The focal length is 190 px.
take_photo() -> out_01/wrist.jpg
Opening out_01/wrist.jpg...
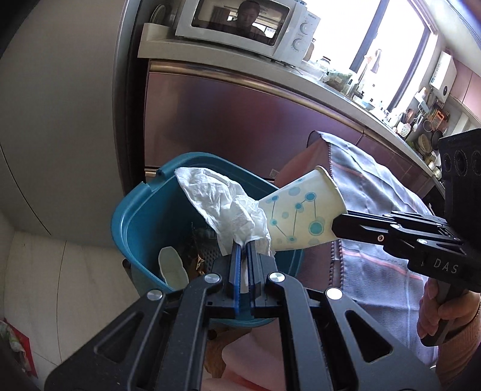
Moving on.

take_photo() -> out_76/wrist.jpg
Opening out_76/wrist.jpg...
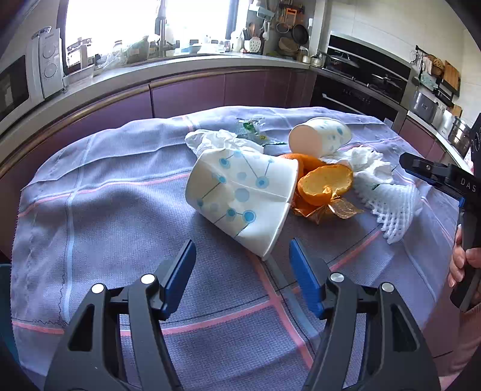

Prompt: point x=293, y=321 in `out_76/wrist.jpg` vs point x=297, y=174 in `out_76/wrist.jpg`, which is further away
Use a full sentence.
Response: Depth comparison of point x=293, y=321 in `out_76/wrist.jpg` and point x=297, y=174 in `out_76/wrist.jpg`: the farther is point x=297, y=174 in `out_76/wrist.jpg`.

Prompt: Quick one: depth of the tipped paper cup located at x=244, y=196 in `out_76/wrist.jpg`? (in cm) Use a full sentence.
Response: The tipped paper cup located at x=244, y=196 in `out_76/wrist.jpg` sits 13.4 cm from the camera.

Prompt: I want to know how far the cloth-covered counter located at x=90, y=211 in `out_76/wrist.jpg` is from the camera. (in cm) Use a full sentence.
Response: Seen from the camera, the cloth-covered counter located at x=90, y=211 in `out_76/wrist.jpg` lies at a depth of 13.5 cm.

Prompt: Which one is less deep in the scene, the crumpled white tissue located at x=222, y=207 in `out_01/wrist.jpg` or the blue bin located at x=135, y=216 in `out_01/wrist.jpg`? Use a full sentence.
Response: Between the crumpled white tissue located at x=222, y=207 in `out_01/wrist.jpg` and the blue bin located at x=135, y=216 in `out_01/wrist.jpg`, the lens is nearest to the crumpled white tissue.

